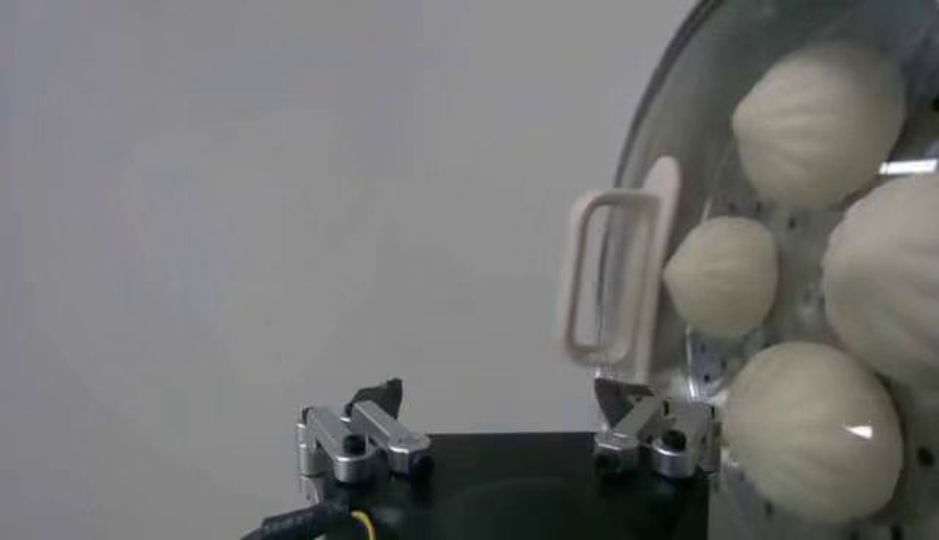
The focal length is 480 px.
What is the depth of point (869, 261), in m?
0.162
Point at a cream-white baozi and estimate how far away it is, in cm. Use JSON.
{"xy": [819, 115], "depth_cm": 21.0}
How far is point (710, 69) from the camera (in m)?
0.284
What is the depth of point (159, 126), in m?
0.542
